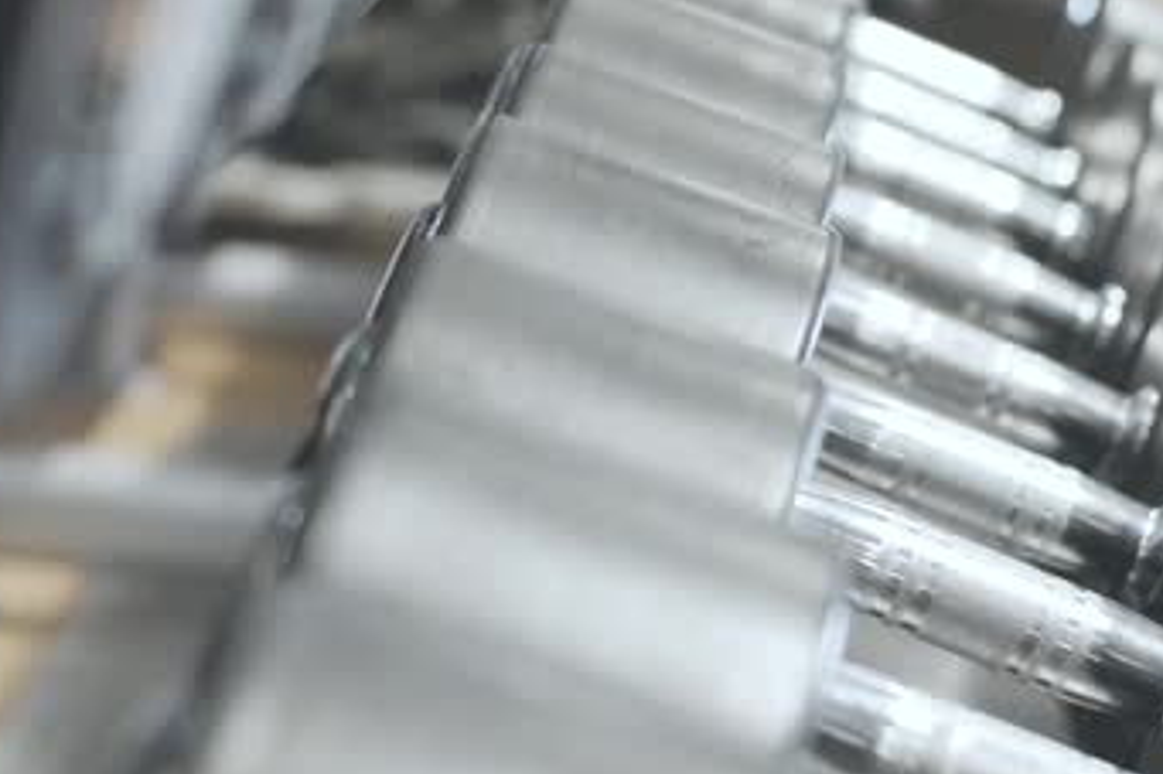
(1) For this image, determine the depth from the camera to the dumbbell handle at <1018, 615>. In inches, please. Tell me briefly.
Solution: About 31.4 inches from the camera.
